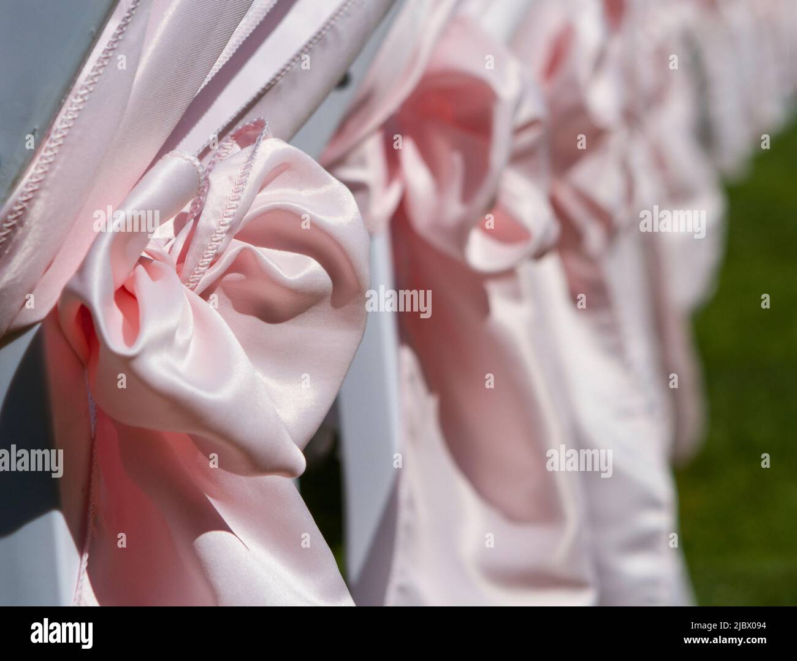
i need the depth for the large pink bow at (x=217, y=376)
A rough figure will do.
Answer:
The camera sees the large pink bow at (x=217, y=376) at a depth of 0.85 m.
